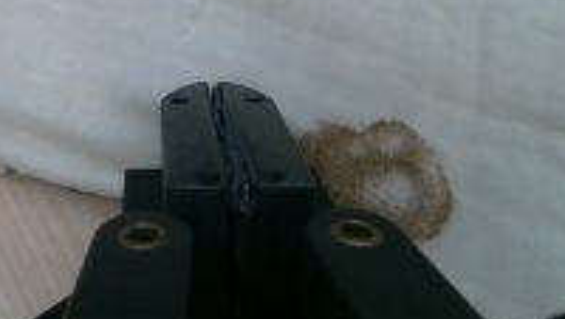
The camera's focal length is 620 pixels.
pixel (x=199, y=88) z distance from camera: 3.8 in.
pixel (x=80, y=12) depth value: 4.7 in.
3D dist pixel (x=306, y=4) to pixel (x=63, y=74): 2.0 in.
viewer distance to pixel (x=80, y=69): 4.6 in.
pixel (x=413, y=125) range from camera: 4.6 in.
